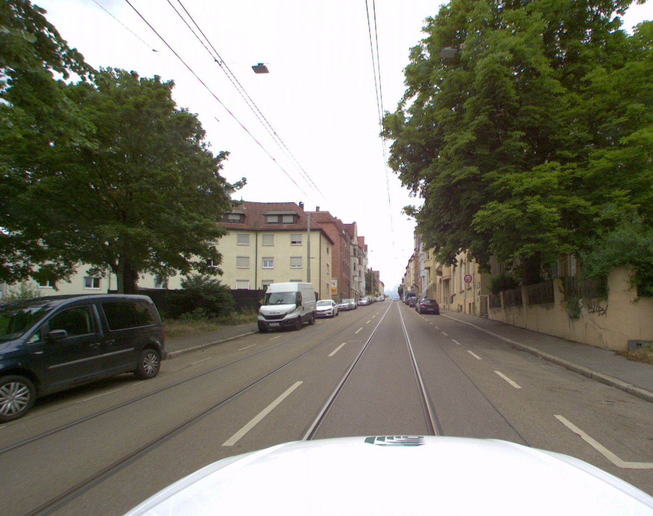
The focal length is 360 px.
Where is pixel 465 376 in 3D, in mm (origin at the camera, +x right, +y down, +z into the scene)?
(2693, 2267, 6530)

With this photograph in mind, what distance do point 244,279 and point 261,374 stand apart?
39835mm

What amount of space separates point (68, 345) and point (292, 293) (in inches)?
561

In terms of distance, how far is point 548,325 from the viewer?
12046mm

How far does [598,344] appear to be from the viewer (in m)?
8.86

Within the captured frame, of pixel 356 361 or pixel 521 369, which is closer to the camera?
pixel 521 369

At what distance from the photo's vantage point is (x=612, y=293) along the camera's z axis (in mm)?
8402

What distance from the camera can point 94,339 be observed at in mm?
7160

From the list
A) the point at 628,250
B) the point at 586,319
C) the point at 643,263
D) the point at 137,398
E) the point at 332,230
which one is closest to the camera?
the point at 137,398

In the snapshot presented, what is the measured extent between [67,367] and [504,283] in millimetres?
18011

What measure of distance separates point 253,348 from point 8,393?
6.56 metres

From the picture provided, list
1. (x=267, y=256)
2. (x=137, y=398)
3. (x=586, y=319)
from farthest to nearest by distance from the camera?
(x=267, y=256) > (x=586, y=319) > (x=137, y=398)

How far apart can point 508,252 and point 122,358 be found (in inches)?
443

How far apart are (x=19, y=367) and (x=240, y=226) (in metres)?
41.9

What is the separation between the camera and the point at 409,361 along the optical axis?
8387 millimetres

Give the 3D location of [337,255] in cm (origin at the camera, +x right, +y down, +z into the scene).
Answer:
(232, -35, 6522)

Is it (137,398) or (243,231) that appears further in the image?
(243,231)

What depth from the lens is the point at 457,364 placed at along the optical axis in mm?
7786

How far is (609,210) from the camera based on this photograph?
31.2 ft

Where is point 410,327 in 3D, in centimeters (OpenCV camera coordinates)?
(434, 350, 1795)

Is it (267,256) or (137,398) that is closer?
(137,398)

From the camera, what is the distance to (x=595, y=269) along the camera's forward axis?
862cm

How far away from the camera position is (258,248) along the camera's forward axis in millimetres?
47088
